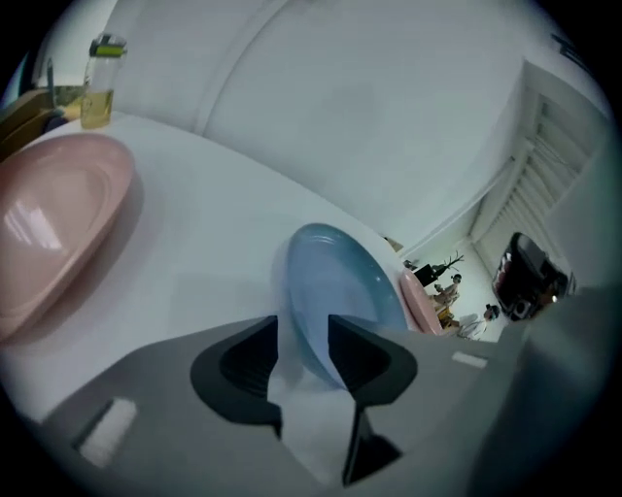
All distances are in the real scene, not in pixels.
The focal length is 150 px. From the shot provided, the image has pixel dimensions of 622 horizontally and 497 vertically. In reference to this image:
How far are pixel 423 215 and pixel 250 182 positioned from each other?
1221 mm

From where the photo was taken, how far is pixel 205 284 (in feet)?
0.392

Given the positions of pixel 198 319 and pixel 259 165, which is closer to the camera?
pixel 198 319

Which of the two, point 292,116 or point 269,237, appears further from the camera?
point 292,116

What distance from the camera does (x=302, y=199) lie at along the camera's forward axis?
36.6 cm

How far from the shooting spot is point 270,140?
0.345 metres

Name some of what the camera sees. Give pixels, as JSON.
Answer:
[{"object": "blue plate", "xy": [335, 282]}]

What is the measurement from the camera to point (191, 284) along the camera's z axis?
11.1 cm

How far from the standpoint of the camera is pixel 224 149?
0.286 meters

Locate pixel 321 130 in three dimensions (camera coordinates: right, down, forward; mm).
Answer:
(36, -334, 356)

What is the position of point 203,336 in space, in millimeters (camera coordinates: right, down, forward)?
(-51, 44, 56)

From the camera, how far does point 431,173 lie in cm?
59.9

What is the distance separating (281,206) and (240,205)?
0.090 metres

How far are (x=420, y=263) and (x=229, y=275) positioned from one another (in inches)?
169.05

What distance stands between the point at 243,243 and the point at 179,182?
0.138 m

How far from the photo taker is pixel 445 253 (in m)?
2.877

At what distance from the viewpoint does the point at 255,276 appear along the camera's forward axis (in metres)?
0.160

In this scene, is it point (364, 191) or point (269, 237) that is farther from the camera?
point (364, 191)
